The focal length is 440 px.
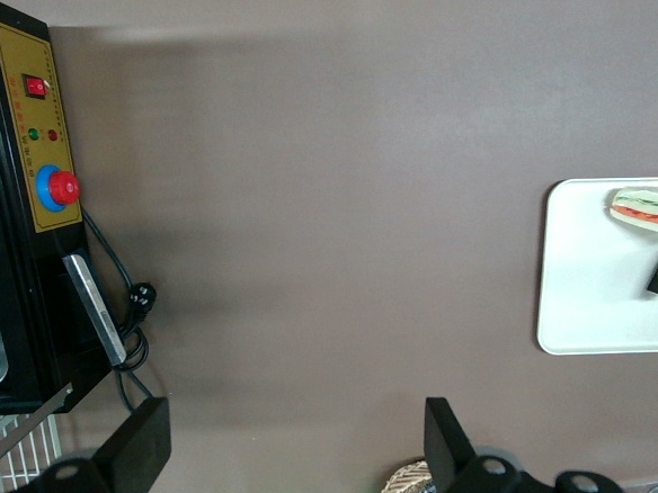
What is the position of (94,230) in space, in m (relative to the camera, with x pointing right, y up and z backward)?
(-0.321, 0.022, -0.606)

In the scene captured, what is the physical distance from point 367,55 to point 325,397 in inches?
19.20

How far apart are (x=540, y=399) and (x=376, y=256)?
338 mm

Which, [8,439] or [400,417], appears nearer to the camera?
[8,439]

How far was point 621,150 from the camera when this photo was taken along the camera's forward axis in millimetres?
569

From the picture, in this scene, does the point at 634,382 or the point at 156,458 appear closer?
the point at 156,458

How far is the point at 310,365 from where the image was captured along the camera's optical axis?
0.648 m

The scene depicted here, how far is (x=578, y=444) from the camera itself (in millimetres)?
663

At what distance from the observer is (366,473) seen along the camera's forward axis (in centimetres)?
68.4

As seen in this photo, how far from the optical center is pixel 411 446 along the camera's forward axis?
26.51 inches

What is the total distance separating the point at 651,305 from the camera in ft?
2.014

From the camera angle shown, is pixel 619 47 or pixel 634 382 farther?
pixel 634 382

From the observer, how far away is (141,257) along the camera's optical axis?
0.618 metres

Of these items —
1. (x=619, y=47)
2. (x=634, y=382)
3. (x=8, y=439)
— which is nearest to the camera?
(x=8, y=439)

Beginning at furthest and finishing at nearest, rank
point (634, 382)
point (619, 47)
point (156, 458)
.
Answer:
point (634, 382) → point (619, 47) → point (156, 458)

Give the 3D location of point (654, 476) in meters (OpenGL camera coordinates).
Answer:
(0.516, -0.366, -0.673)

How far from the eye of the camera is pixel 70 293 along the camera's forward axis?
54.2 centimetres

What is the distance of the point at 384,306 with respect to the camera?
62.7cm

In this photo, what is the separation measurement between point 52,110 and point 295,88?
29.8cm

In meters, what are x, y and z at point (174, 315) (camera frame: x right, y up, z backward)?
(-0.223, -0.100, -0.636)

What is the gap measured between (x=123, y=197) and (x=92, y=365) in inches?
8.92

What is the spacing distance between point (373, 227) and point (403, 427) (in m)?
0.317

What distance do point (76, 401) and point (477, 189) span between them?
1.913 feet
